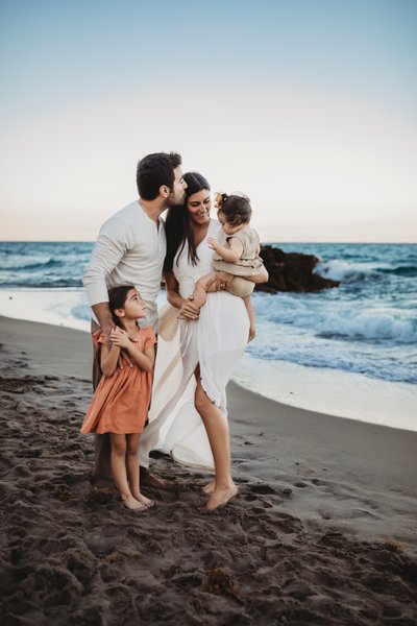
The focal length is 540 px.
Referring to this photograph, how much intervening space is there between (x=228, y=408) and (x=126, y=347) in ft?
9.09

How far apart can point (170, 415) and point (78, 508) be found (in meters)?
1.04

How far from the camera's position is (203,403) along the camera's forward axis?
3518mm

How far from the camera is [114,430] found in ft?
10.7

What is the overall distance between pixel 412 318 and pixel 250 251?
32.8 feet

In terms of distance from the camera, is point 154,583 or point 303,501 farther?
point 303,501

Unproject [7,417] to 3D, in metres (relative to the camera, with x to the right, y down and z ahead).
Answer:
(-1.78, 0.93, 4.83)

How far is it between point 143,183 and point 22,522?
2083mm

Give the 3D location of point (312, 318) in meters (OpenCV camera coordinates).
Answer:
(2.52, 0.14, 13.21)

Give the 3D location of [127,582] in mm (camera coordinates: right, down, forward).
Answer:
(-371, 1238, 2496)

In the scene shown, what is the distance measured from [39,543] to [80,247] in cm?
5525

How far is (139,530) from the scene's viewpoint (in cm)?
300

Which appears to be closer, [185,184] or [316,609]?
[316,609]

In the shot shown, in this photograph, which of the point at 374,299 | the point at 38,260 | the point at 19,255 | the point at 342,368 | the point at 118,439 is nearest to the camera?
the point at 118,439

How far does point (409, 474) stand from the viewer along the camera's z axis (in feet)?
13.8

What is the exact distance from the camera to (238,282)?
3.50 m

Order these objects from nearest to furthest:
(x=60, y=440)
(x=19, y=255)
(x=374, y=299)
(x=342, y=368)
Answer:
(x=60, y=440) → (x=342, y=368) → (x=374, y=299) → (x=19, y=255)

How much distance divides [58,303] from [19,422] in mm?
11604

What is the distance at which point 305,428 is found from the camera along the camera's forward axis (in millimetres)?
5191

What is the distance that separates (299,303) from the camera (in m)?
16.2

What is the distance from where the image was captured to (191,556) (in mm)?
2783

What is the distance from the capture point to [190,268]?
3607 mm

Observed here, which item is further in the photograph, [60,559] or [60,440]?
[60,440]
